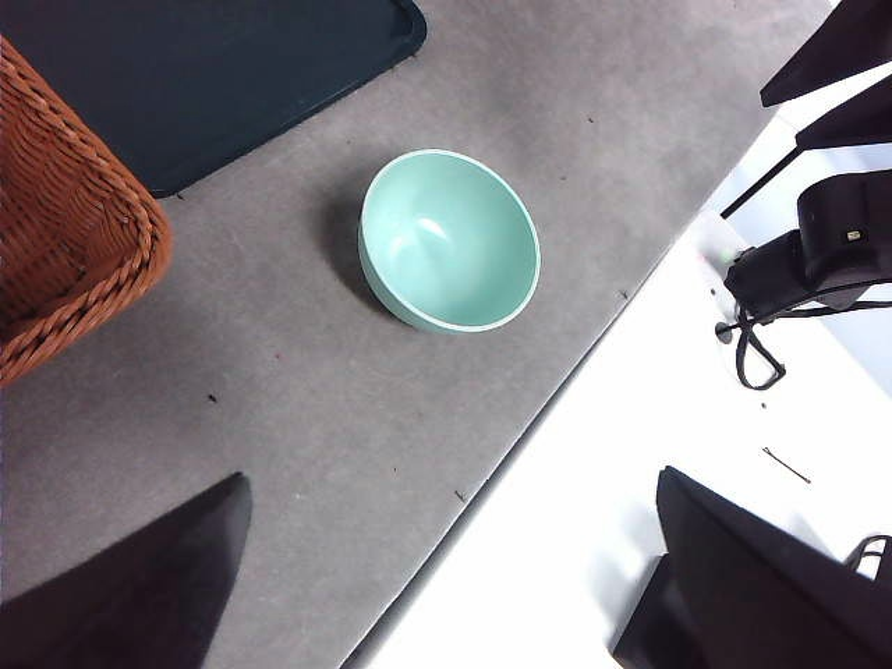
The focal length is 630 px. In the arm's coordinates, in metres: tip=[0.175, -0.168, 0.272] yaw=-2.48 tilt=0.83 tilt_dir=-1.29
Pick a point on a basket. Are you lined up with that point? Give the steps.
Basket: pixel (85, 236)
Where the gripper would land, going straight down: (282, 561)
Gap right in the picture ≈ -0.119 m
Gap up in the picture ≈ 0.152 m
Picture right, in the arm's axes = (cos(yaw), sin(yaw)) = (cos(-2.48), sin(-2.48)) = (-0.789, -0.614)
Picture up, in the arm's axes = (-sin(yaw), cos(yaw)) = (0.614, -0.789)
Move = gap right · picture right + gap up · picture up = -0.119 · (-0.789, -0.614) + 0.152 · (0.614, -0.789) = (0.187, -0.047) m
Goal = tip + move = (0.175, -0.168) + (0.187, -0.047) = (0.362, -0.215) m
Length of the move = √(0.187² + (-0.047)²) = 0.193 m
Lined up (within 0.02 m)? 0.193 ≥ 0.02, so no
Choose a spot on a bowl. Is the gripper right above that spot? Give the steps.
Bowl: pixel (450, 258)
Where the gripper would land, going straight down: (282, 561)
Gap right in the picture ≈ 0.094 m
Gap up in the picture ≈ 0.202 m
Picture right, in the arm's axes = (cos(yaw), sin(yaw)) = (cos(-2.48), sin(-2.48)) = (-0.789, -0.614)
Picture up, in the arm's axes = (-sin(yaw), cos(yaw)) = (0.614, -0.789)
Move = gap right · picture right + gap up · picture up = 0.094 · (-0.789, -0.614) + 0.202 · (0.614, -0.789) = (0.050, -0.217) m
Goal = tip + move = (0.175, -0.168) + (0.050, -0.217) = (0.225, -0.385) m
Length of the move = √(0.050² + (-0.217)²) = 0.223 m
Lined up (within 0.02 m)? 0.223 ≥ 0.02, so no
